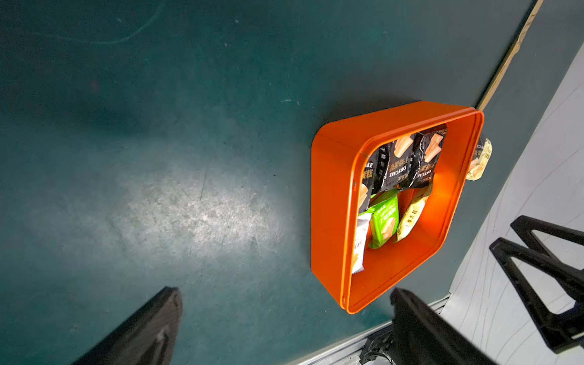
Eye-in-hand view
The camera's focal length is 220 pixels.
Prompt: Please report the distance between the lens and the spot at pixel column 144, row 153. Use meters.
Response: About 0.135 meters

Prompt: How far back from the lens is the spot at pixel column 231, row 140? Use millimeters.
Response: About 161 millimeters

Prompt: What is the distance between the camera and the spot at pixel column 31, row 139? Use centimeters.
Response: About 10.7 centimeters

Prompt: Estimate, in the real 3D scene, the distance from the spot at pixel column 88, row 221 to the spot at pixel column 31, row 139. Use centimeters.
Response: About 5.0 centimeters

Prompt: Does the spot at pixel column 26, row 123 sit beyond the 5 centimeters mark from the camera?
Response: Yes

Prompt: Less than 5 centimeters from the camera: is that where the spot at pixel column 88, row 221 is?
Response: No

